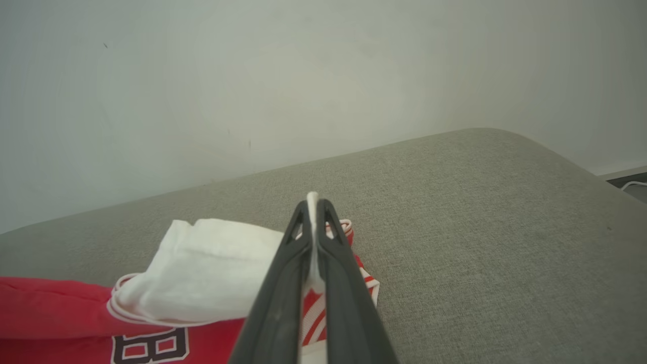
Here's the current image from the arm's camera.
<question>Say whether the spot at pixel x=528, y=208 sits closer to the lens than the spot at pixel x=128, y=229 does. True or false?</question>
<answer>True</answer>
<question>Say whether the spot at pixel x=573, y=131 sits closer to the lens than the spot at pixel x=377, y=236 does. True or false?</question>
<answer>False</answer>
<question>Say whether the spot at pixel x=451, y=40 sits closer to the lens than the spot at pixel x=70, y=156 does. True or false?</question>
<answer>True</answer>
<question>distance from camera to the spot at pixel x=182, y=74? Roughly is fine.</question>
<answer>440 mm</answer>
